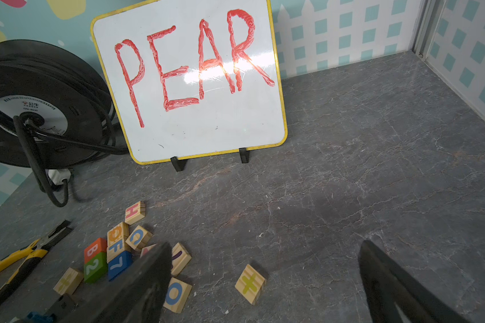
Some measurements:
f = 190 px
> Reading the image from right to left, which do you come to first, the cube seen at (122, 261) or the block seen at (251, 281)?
the block
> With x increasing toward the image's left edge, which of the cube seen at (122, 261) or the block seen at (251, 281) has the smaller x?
the block
